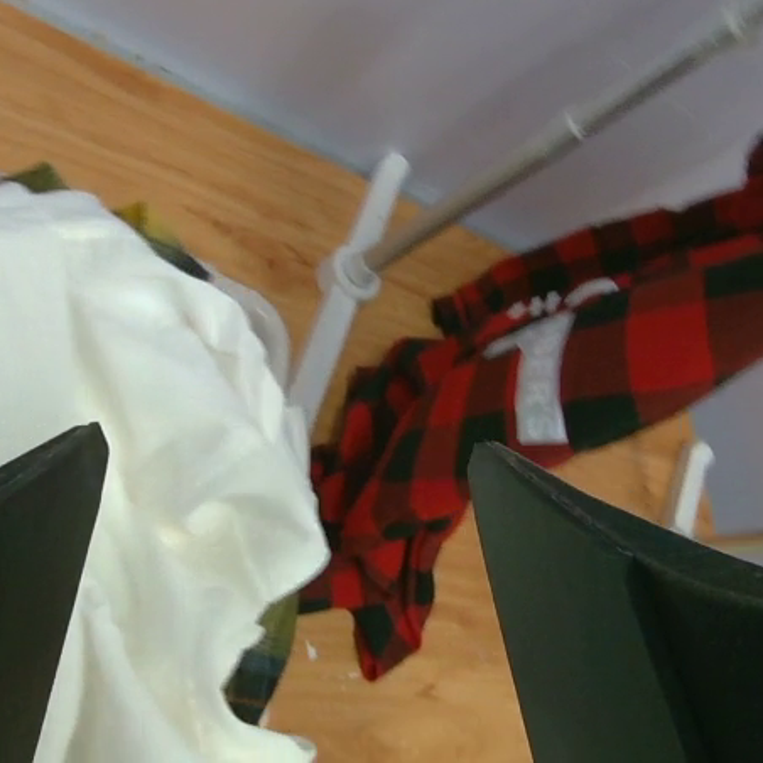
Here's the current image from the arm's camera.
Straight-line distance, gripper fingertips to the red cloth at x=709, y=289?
9.7 inches
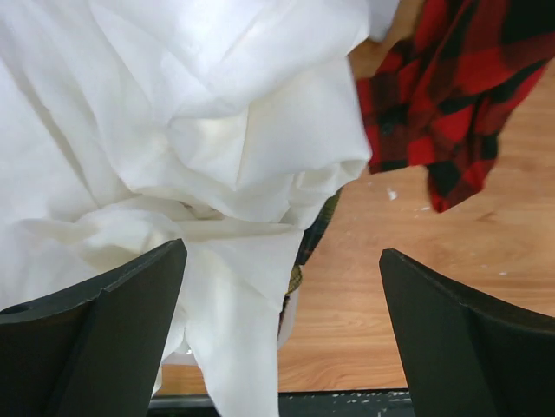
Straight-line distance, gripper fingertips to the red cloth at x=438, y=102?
8.0 inches
